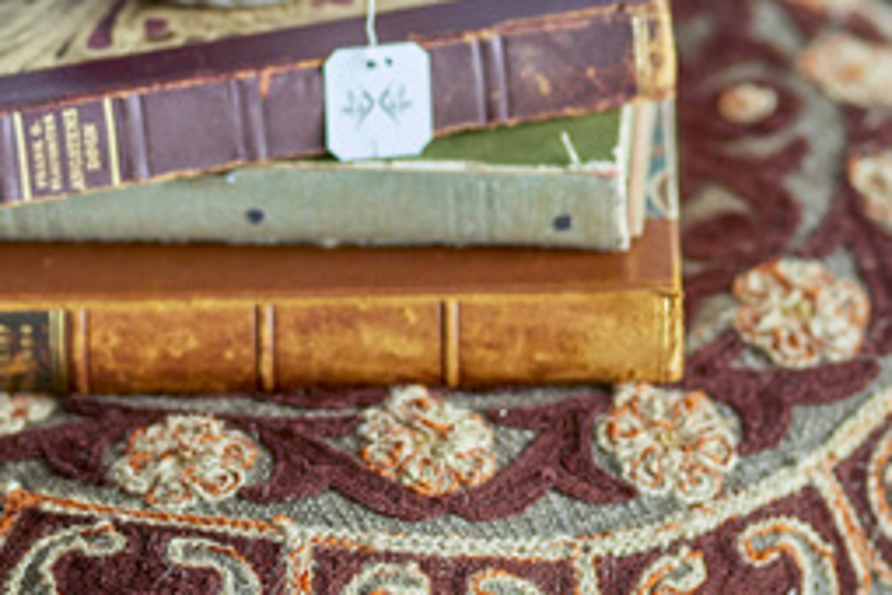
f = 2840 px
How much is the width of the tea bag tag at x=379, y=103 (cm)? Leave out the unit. 2.6
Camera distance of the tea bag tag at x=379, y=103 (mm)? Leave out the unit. 614
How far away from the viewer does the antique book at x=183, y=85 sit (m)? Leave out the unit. 0.608
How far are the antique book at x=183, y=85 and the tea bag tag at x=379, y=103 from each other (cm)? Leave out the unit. 4.3
